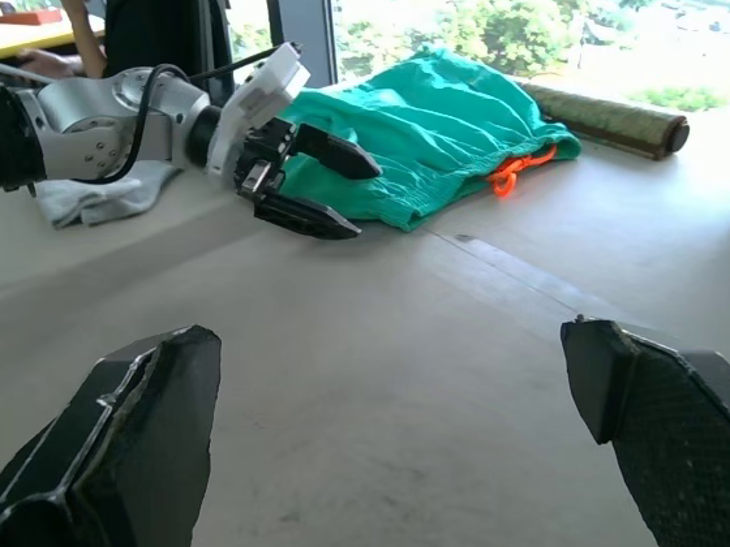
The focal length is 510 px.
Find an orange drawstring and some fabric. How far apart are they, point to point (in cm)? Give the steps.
Orange drawstring: at (502, 179), depth ≈ 44.4 cm
Fabric: at (68, 203), depth ≈ 43.2 cm
Difference across the image ≈ 37.4 cm
Depth difference = 44.4 − 43.2 = 1.2 cm
Straight-line distance = √(difference across the image² + depth difference²) = √(37.4² + 1.2²) = 37.4 cm
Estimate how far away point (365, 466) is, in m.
0.22
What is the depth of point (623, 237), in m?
0.36
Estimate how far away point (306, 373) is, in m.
0.27
